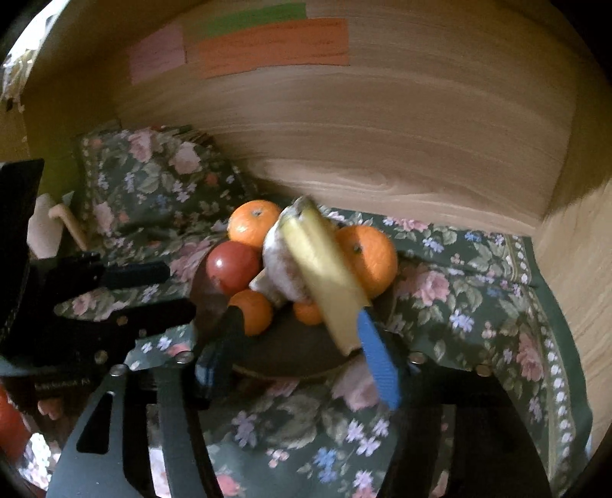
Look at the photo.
farther target (the spot at pixel [187, 262], the yellow toy banana located at [325, 276])	spot at pixel [187, 262]
the spot at pixel [421, 86] distance from viewpoint (millimeters)	190
the spot at pixel [278, 101] observed depth (millimeters)	260
the spot at pixel [182, 105] depth (millimeters)	294
distance camera to the spot at pixel [358, 217] (millimeters)	308
